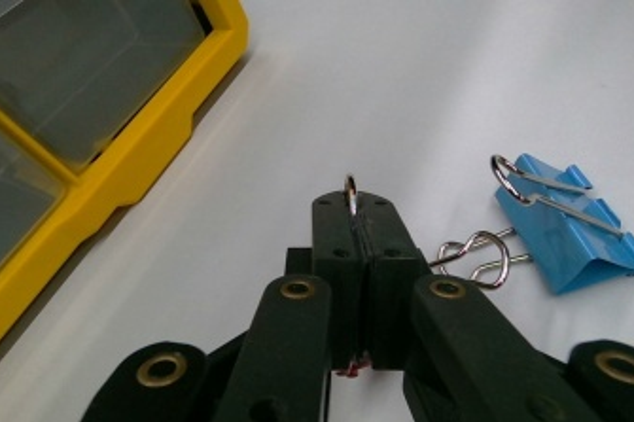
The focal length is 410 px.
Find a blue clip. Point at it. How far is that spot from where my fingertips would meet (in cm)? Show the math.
Where the fingertips would meet: at (356, 254), depth ≈ 11.4 cm
Blue clip: at (585, 252), depth ≈ 11.0 cm
Forward = object depth - fingertip depth = 11.0 - 11.4 = -0.4 cm
Right of the fingertips ≈ 6.2 cm
Down from the fingertips ≈ -0.1 cm
Straight-line distance = √(forward² + right² + down²) = √((-0.4)² + 6.2² + (-0.1)²) = 6.2 cm
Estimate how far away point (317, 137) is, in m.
0.20
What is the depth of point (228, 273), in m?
0.17
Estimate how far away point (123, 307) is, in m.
0.17
